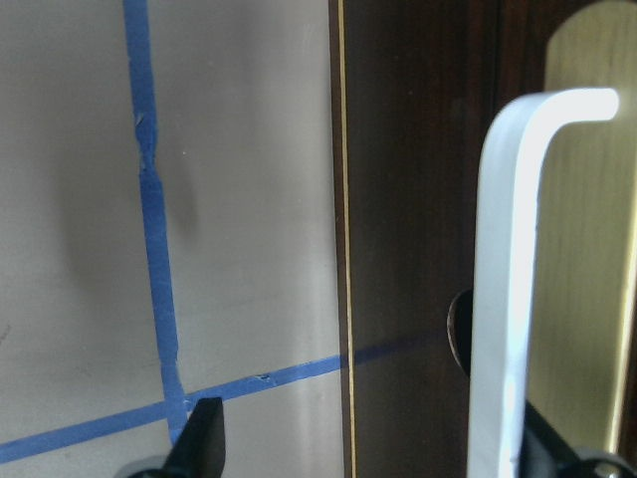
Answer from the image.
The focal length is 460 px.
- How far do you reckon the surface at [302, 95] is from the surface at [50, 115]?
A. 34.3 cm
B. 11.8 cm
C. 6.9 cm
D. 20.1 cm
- B
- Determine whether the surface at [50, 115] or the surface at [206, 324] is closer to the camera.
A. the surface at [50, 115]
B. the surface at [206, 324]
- A
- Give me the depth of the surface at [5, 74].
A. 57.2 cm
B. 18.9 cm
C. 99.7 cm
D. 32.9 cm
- B
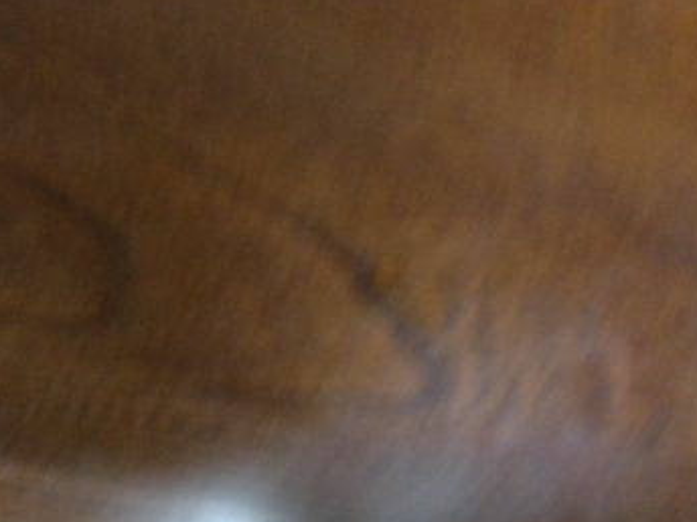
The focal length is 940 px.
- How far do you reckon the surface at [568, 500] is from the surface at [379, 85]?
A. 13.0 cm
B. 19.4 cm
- A
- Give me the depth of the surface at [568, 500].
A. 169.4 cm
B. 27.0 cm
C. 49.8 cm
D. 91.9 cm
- B
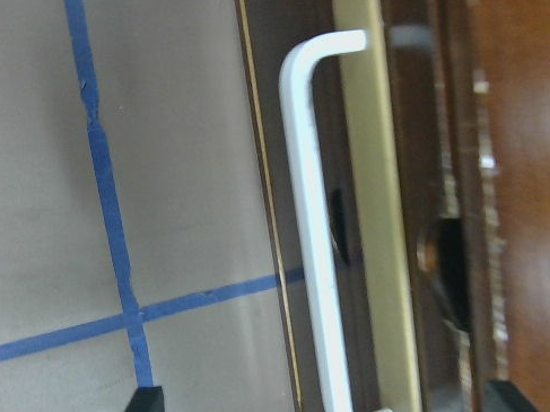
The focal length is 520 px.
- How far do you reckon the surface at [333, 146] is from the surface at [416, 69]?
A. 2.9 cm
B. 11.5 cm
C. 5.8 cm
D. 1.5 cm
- C
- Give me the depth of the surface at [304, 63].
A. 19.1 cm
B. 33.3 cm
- A
